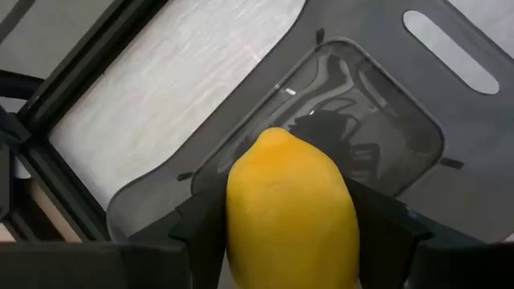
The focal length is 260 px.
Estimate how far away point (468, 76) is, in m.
0.183
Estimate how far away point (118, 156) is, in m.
0.238
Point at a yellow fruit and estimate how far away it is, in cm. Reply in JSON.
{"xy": [293, 229], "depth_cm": 7.9}
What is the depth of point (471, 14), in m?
0.180
